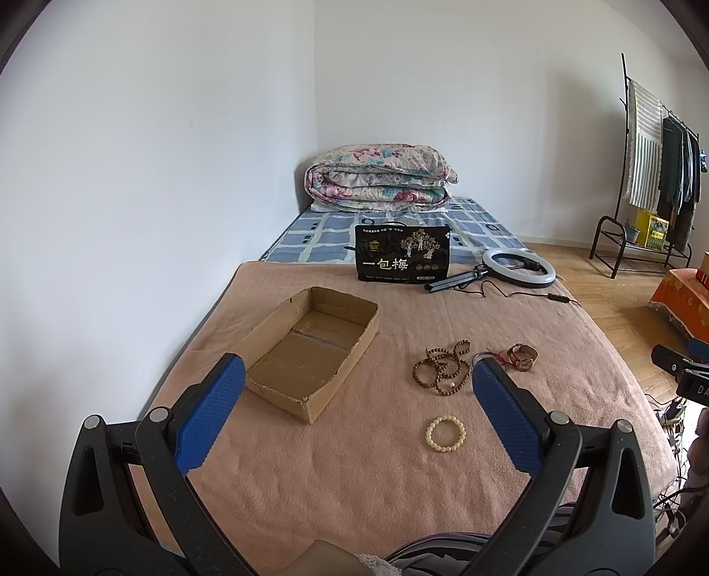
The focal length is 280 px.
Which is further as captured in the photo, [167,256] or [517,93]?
[517,93]

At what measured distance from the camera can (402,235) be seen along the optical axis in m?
0.658

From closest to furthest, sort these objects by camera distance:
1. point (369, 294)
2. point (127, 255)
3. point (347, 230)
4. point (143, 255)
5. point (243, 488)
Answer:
point (243, 488) < point (127, 255) < point (143, 255) < point (369, 294) < point (347, 230)

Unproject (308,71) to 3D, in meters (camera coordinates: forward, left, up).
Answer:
(1.235, 0.273, 1.268)

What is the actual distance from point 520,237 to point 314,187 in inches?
61.62

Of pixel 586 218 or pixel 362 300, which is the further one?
pixel 586 218

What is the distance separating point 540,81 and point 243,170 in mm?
2008

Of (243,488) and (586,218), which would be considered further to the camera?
(586,218)

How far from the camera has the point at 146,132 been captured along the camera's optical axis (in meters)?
0.330

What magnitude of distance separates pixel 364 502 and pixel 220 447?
0.719ft

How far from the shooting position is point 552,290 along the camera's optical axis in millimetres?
652

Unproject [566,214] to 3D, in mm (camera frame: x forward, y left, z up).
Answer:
(1643, -1682, 565)

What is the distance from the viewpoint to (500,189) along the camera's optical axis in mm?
1640

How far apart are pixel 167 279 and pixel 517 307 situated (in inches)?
31.20

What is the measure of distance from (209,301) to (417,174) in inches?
41.42

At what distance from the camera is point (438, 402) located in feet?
1.297

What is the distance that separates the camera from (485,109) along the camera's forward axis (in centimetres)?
136.4

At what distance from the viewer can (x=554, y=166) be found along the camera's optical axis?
4.851 ft

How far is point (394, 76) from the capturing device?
1.326m

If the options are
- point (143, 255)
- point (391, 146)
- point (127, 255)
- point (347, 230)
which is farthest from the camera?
point (391, 146)

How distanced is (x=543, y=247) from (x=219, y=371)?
2229 mm

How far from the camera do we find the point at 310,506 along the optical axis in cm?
26.0

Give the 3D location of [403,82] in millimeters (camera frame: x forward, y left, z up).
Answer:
(1343, -303, 1271)
